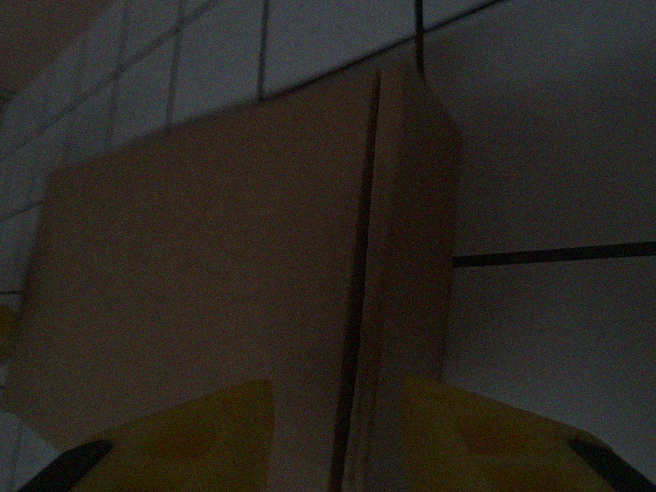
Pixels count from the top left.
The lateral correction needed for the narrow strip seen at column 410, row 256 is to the right.
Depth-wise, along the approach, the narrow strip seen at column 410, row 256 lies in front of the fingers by 3.9 centimeters.
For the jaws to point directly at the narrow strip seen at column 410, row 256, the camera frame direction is up.
